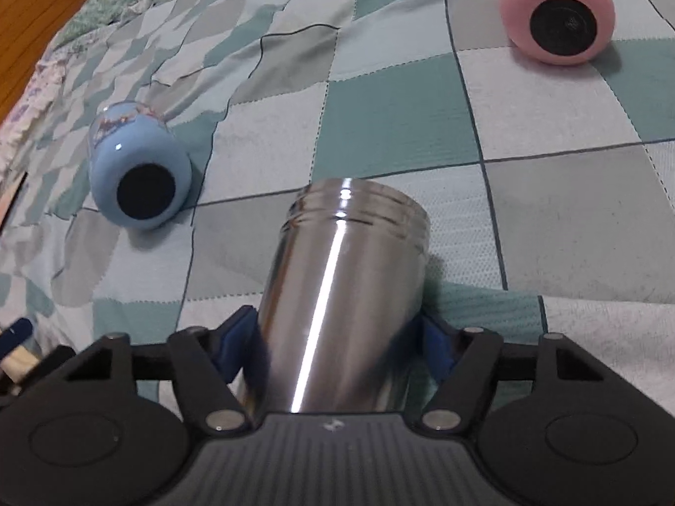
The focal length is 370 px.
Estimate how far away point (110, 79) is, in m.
0.579
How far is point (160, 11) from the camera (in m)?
0.692
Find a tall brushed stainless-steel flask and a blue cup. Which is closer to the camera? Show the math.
Tall brushed stainless-steel flask: pixel (340, 302), depth ≈ 10.9 cm
Blue cup: pixel (140, 170), depth ≈ 22.9 cm
Compare the depths: 10.9 < 22.9
Closer to the camera: tall brushed stainless-steel flask
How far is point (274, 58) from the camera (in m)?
0.322
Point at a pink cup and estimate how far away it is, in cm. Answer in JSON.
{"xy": [555, 3], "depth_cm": 16.0}
